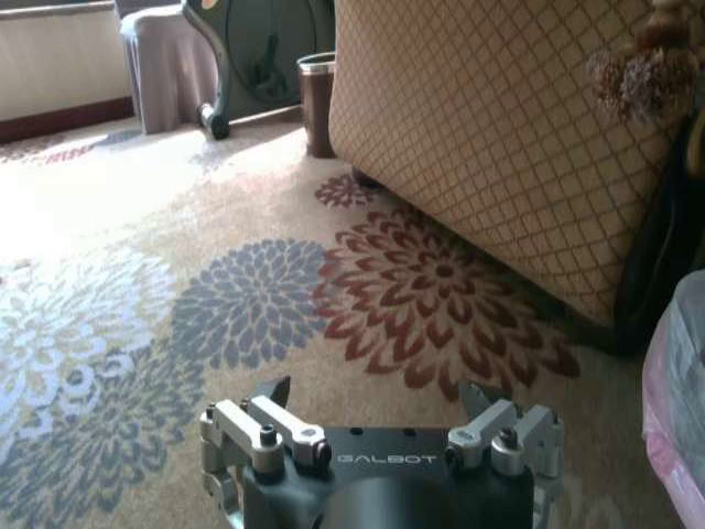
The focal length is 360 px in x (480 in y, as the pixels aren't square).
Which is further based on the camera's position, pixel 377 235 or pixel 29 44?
pixel 29 44

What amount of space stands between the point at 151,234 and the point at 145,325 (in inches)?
14.43

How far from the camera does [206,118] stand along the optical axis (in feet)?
5.639

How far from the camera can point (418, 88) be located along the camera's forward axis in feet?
2.505

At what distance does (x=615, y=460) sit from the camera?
17.48 inches

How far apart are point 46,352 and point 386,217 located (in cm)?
75.6

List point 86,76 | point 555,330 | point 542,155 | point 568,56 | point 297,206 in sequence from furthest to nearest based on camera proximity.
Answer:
point 86,76
point 297,206
point 555,330
point 542,155
point 568,56

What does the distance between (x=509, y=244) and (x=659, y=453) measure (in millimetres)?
351

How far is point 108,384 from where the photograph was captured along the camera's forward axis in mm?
609

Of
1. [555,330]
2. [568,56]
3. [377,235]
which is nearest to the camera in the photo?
[568,56]

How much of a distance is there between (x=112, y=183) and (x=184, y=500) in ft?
3.996

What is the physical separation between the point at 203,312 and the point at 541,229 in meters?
0.633

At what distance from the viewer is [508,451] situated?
12.0 cm

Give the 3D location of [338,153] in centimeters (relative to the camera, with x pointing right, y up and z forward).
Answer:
(-5.9, 26.9, 111.7)

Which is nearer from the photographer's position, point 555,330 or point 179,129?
point 555,330

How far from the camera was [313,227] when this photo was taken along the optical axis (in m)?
0.949

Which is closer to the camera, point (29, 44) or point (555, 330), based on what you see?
point (555, 330)

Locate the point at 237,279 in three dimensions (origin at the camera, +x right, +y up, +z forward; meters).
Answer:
(-0.270, -0.017, 0.806)

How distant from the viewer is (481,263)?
76.8 cm

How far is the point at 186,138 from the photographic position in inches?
67.91

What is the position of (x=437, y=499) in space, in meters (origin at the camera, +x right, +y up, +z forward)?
(0.023, -0.050, 0.104)

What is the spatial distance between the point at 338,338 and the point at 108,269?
25.06 inches

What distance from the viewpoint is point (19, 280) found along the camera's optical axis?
88.3 cm
